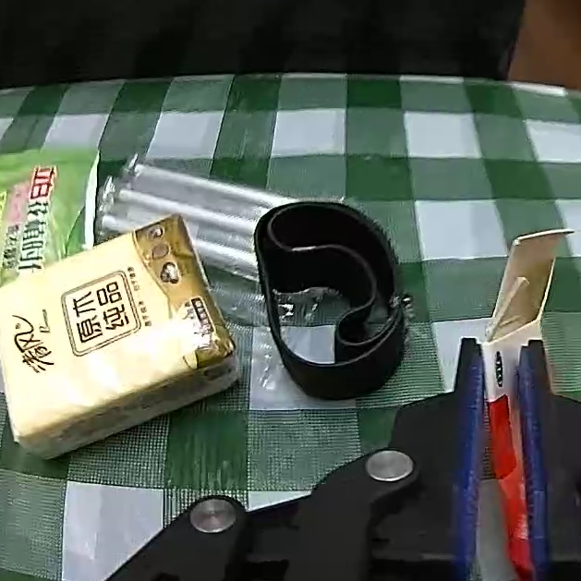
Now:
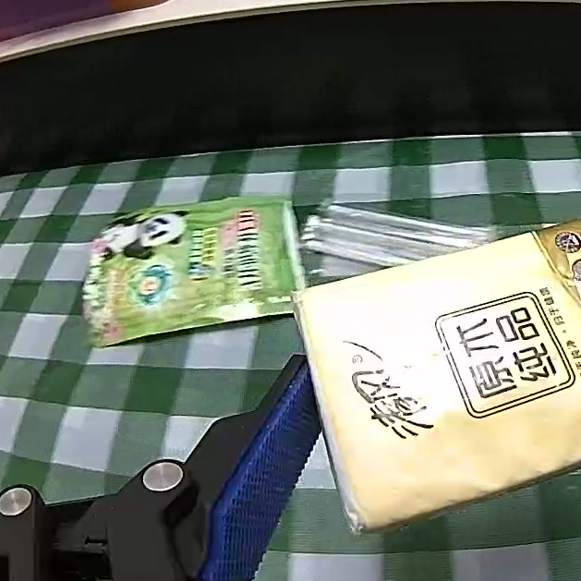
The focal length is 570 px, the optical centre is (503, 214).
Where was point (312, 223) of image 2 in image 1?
[110, 189]
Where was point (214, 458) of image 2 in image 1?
on the gripper
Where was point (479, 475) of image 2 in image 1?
moved
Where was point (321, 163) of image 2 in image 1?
[142, 104]
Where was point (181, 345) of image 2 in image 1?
out of view
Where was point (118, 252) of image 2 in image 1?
out of view
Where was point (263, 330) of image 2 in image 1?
hidden
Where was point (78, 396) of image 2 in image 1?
out of view
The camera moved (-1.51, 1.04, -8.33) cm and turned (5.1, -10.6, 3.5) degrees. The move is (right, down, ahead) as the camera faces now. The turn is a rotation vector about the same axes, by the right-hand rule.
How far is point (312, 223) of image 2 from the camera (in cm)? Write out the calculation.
Match in image 1: (110, 189)
Lens distortion: too large to triangulate
Depth: about 29.9 cm
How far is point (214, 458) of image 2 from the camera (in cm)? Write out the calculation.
Match in image 1: it moves with the camera, so can't triangulate
Depth: about 7.6 cm
